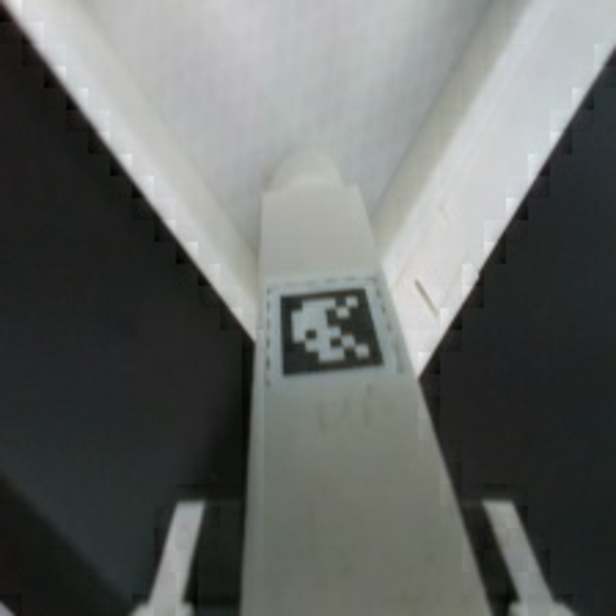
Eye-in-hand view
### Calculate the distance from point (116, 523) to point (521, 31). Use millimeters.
About 192 mm, straight-line.

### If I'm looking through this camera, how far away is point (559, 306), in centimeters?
About 18.8 cm.

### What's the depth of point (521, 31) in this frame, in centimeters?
Approximately 13.6 cm.

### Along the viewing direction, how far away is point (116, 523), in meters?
0.194 m or so.

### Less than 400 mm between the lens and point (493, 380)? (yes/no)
yes

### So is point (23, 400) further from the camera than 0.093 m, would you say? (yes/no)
yes

